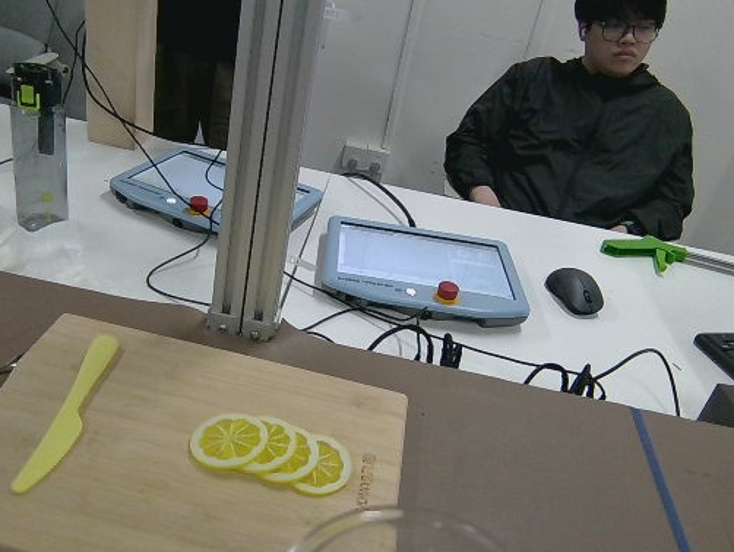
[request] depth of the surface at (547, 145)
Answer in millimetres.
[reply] ~1666 mm
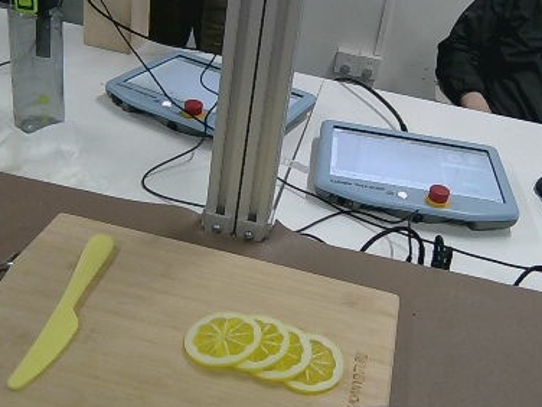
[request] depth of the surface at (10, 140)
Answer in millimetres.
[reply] ~893 mm
